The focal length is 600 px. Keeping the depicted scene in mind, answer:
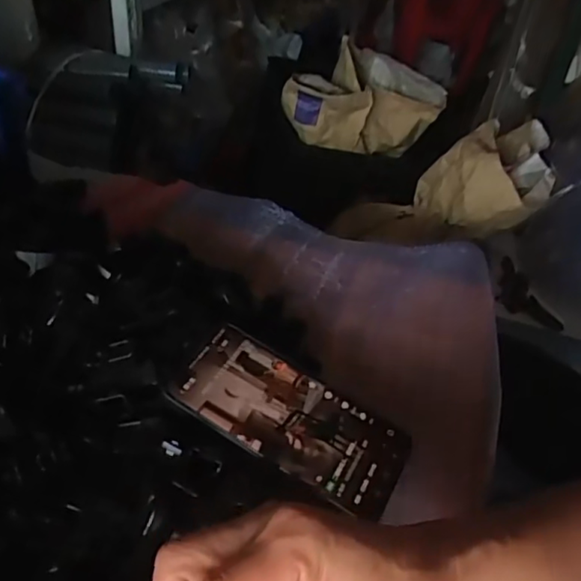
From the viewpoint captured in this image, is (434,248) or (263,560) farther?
(434,248)

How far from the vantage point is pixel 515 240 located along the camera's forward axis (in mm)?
1056

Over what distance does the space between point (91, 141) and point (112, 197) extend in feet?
0.84

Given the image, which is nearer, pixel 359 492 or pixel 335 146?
pixel 359 492

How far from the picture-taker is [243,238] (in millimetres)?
611

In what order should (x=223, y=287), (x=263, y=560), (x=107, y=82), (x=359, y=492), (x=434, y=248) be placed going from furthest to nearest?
(x=107, y=82), (x=434, y=248), (x=223, y=287), (x=359, y=492), (x=263, y=560)

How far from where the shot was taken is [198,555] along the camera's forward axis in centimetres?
22.4

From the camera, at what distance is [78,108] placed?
2.733ft

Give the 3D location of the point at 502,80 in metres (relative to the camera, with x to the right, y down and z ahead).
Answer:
(0.409, -0.405, 1.151)

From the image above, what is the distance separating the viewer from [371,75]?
1.27m

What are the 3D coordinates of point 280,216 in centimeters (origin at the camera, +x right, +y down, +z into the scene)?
(-1.1, -8.3, 66.2)

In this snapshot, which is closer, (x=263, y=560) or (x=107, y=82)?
(x=263, y=560)

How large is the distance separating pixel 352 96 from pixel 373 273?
705 mm

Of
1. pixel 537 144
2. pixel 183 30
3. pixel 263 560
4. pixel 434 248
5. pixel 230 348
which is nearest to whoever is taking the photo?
pixel 263 560

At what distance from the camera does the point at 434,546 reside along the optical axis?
259 millimetres

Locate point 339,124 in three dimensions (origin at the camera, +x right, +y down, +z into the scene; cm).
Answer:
(10.1, -34.1, 122.9)

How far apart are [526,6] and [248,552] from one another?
3.744 feet

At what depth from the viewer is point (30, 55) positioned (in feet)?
2.81

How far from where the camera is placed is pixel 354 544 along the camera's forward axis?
227 mm

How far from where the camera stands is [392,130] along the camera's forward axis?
1.27m

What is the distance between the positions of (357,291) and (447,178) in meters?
0.46

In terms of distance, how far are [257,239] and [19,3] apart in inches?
21.35

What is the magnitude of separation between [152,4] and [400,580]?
1.05 meters
